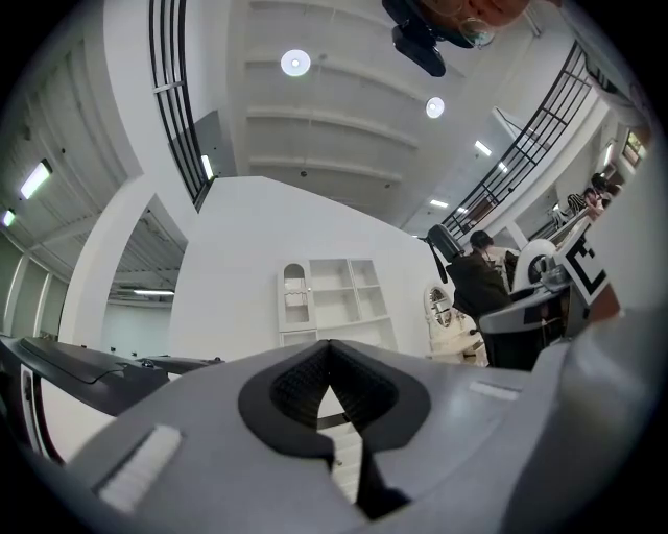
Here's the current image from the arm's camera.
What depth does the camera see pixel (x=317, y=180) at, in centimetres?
532
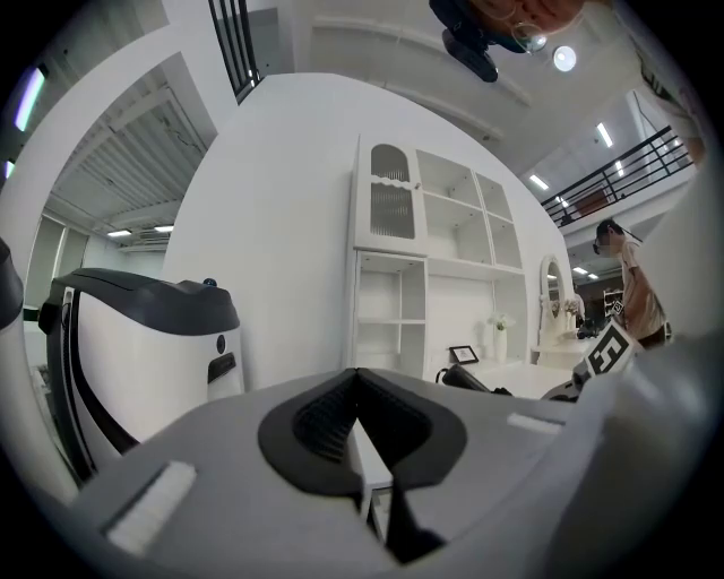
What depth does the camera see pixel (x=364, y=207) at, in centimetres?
62
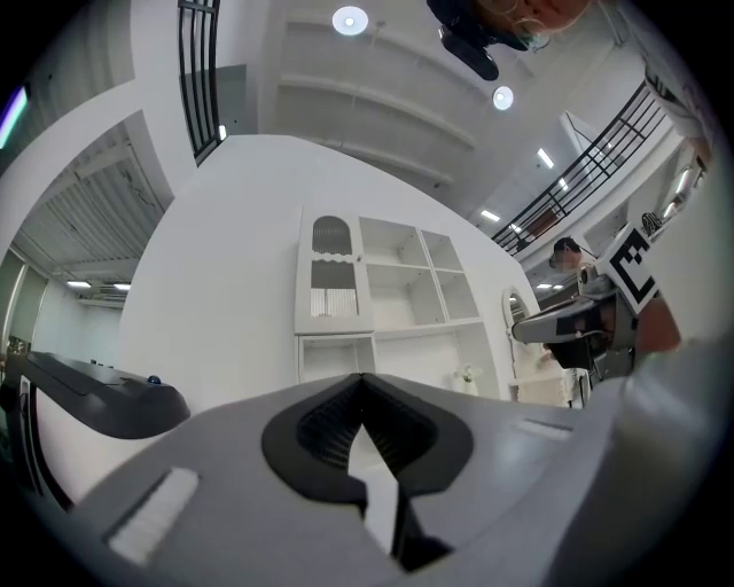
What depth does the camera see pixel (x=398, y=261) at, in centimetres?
121
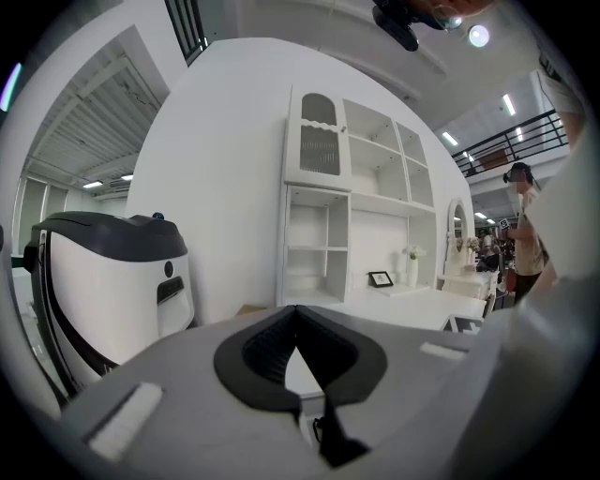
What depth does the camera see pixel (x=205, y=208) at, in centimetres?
72
